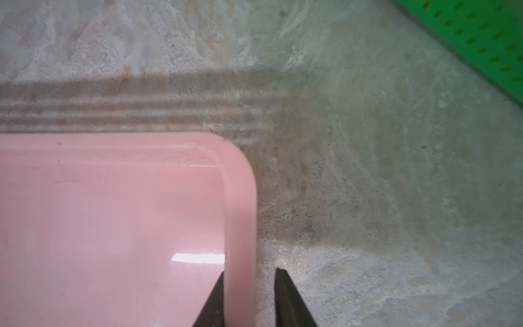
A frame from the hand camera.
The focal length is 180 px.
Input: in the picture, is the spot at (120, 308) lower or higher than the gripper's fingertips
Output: lower
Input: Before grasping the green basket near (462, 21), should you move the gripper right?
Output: yep
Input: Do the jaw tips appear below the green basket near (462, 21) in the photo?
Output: yep
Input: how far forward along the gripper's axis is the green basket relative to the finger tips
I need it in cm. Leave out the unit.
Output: 6.8
